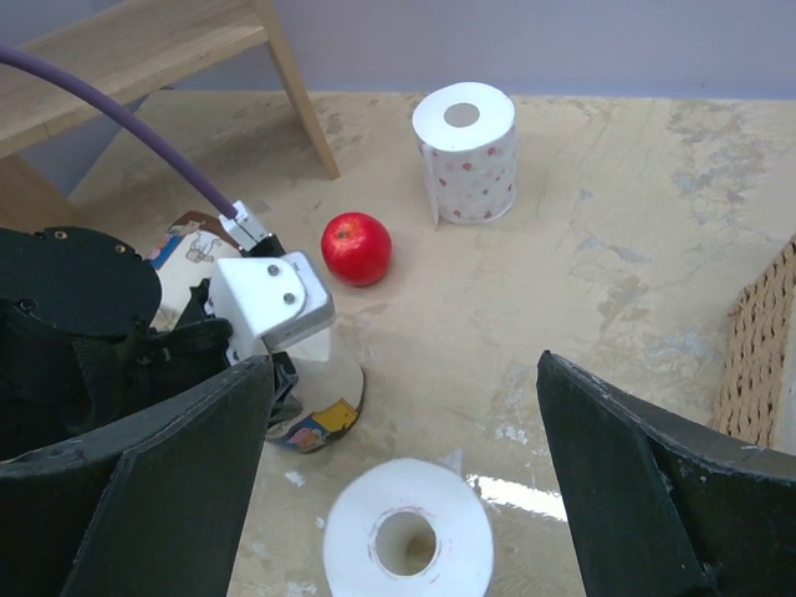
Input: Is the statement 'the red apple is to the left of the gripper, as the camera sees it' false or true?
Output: True
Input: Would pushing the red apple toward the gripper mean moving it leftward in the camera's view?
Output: No
